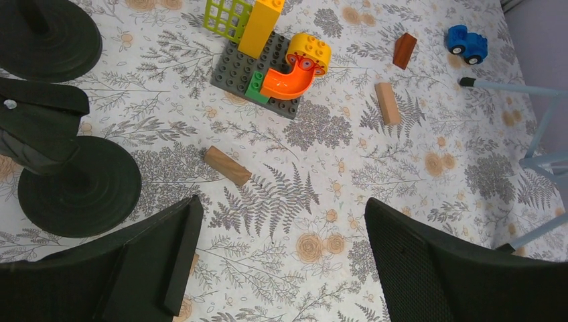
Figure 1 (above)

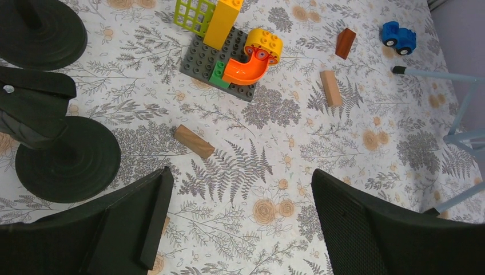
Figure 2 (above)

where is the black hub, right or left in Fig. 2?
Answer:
left
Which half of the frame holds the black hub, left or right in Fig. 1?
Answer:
left
